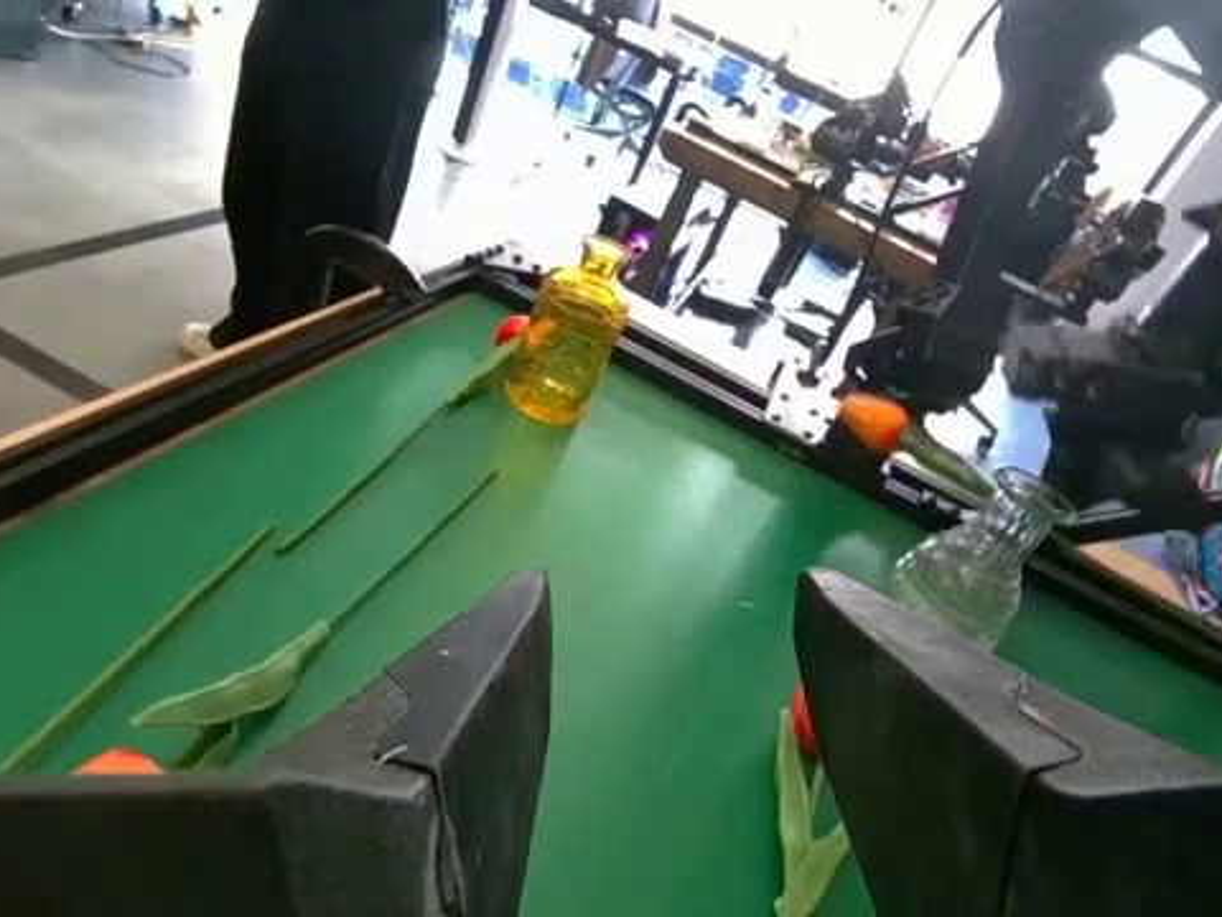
How far is the yellow vase @ (x=566, y=352) away from the narrow leaf @ (x=790, y=775) (m)? Answer in JSON. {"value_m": 0.308}
Okay, and how long is the yellow vase (m)? Answer in JSON. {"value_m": 0.131}
Which one's nearer, the yellow vase or the narrow leaf @ (x=790, y=775)? Answer in JSON. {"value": "narrow leaf"}
Give me the width of the yellow vase, please. [m] Answer in JSON. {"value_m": 0.059}
Along the viewing direction, how far away is the green stem @ (x=118, y=671) (m)? Answer in JSON. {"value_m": 0.312}
